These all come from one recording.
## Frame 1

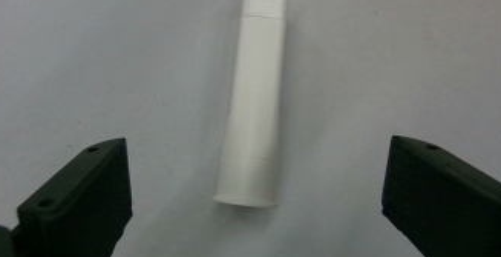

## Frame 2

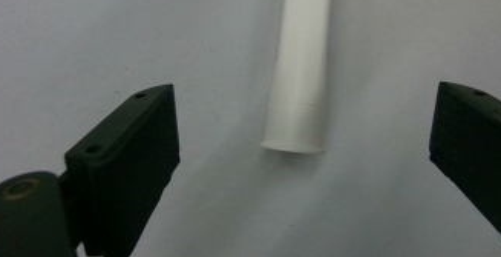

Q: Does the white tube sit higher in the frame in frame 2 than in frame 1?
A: yes
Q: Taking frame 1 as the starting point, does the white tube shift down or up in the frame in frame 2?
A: up
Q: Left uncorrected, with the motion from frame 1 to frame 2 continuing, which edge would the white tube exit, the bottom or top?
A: top
